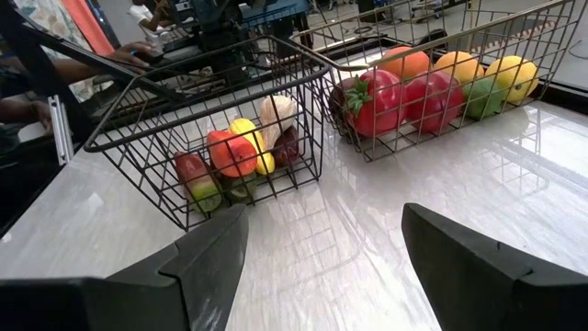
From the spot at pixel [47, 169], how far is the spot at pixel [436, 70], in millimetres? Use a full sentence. The actual distance between the spot at pixel [47, 169] and the spot at pixel [436, 70] is close to 741 mm.
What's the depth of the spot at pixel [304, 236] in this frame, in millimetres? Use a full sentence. Relative to the camera, the spot at pixel [304, 236] sits at a depth of 282 mm.
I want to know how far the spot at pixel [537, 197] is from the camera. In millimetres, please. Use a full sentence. The spot at pixel [537, 197] has a depth from the camera of 254 mm.
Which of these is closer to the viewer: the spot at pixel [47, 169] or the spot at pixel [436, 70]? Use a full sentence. Between the spot at pixel [47, 169] and the spot at pixel [436, 70], the one that comes first in depth is the spot at pixel [436, 70].
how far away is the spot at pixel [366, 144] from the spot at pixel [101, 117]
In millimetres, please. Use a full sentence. The real-world distance between the spot at pixel [101, 117] and the spot at pixel [366, 144] is approximately 616 mm.
